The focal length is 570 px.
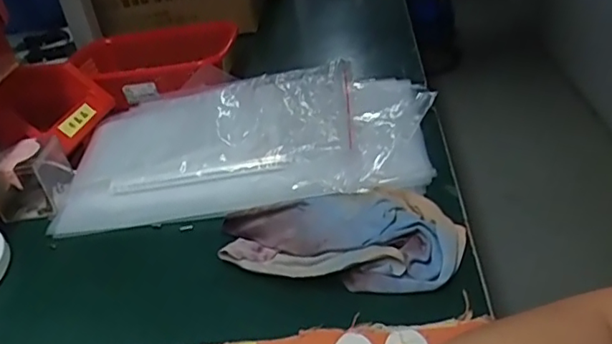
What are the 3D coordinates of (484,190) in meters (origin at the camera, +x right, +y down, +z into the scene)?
(0.523, 0.054, 1.673)

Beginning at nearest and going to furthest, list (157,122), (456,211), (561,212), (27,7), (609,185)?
(456,211), (157,122), (27,7), (609,185), (561,212)

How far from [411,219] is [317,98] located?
197mm

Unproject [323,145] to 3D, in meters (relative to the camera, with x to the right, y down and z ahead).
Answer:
(0.016, -0.024, 0.514)

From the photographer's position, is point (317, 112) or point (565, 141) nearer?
point (317, 112)

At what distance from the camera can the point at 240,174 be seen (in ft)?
1.697

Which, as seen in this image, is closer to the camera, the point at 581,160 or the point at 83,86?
the point at 83,86

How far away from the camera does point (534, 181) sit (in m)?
1.606

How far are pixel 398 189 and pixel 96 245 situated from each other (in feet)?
0.833

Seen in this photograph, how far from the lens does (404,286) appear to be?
1.243 ft

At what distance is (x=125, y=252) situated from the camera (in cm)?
46.3

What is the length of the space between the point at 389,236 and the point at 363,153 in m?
0.117

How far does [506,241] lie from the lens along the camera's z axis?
1702 mm

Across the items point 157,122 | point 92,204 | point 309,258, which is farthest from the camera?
point 157,122

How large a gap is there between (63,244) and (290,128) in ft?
0.746

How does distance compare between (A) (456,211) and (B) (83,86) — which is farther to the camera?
(B) (83,86)

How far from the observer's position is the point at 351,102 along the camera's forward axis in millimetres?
575

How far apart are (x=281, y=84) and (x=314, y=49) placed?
504 mm

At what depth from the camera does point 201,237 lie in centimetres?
46.8

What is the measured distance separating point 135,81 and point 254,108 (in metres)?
0.203

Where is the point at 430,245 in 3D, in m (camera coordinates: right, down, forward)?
(0.088, 0.052, 0.403)

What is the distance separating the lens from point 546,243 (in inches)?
65.06

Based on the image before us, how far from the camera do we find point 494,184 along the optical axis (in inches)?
65.30
